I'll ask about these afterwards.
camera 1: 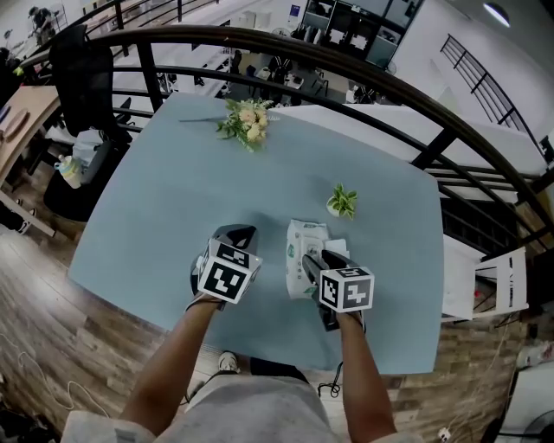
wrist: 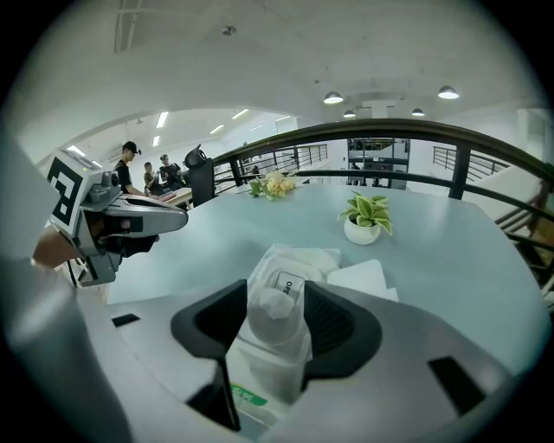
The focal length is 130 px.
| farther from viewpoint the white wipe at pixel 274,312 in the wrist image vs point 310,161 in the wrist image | Point 310,161 in the wrist image |
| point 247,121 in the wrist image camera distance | 185.8 inches |
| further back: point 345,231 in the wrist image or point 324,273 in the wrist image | Point 345,231 in the wrist image |
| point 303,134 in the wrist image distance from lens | 22.1 inches |
